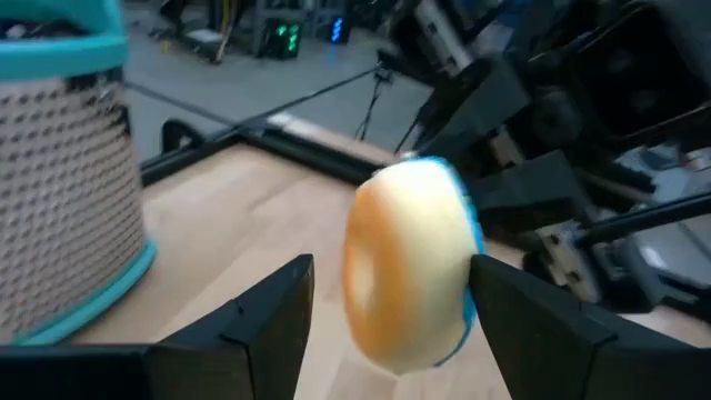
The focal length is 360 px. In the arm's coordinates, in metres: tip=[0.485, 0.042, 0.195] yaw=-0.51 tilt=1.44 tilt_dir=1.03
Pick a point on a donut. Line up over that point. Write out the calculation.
Donut: pixel (412, 261)
Spot straight below the gripper: (391, 266)
Gap right in the picture ≈ 0.004 m
Gap up in the picture ≈ -0.003 m
Picture right, in the arm's axes = (cos(yaw), sin(yaw)) = (cos(-0.51), sin(-0.51)) = (0.873, -0.488)
Picture up, in the arm's axes = (-sin(yaw), cos(yaw)) = (0.488, 0.873)
Move = gap right × picture right + gap up × picture up = 0.004 × (0.873, -0.488) + (-0.003) × (0.488, 0.873) = (0.002, -0.005) m
New position = tip + move = (0.485, 0.042) + (0.002, -0.005) = (0.487, 0.037) m
Distance to move = √(0.002² + (-0.005)²) = 0.005 m
Lined up before the move (within 0.02 m)? 0.005 < 0.02, so yes
